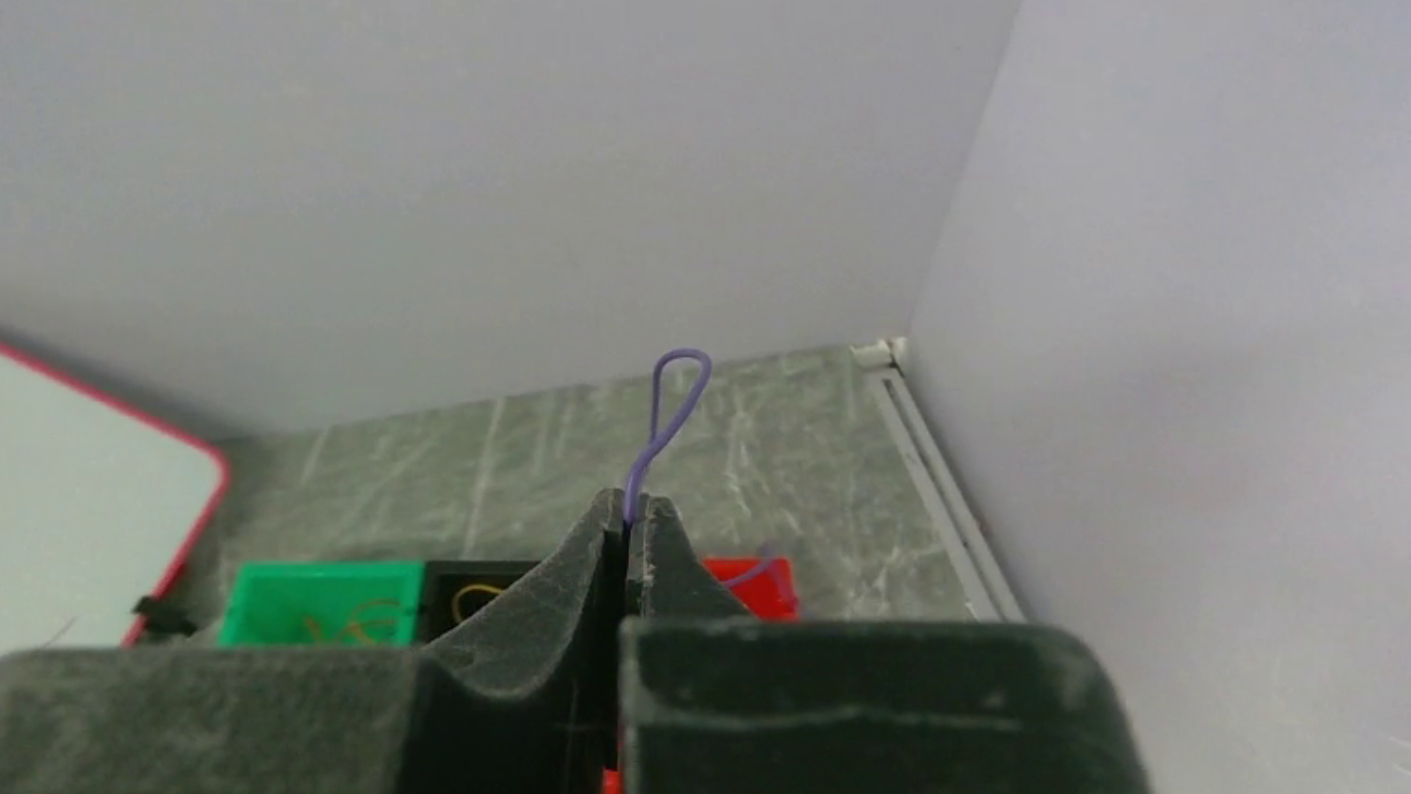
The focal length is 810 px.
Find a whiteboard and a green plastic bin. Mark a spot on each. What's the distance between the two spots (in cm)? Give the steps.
Whiteboard: pixel (39, 495), depth ≈ 53.0 cm
Green plastic bin: pixel (322, 602), depth ≈ 54.8 cm
Gap across the image ≈ 19.7 cm
Depth gap = 54.8 − 53.0 = 1.8 cm
Total distance = √(gap across the image² + depth gap²) = √(19.7² + 1.8²) = 19.8 cm
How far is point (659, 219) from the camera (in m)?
0.603
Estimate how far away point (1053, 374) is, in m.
0.555
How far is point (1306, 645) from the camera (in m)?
0.392
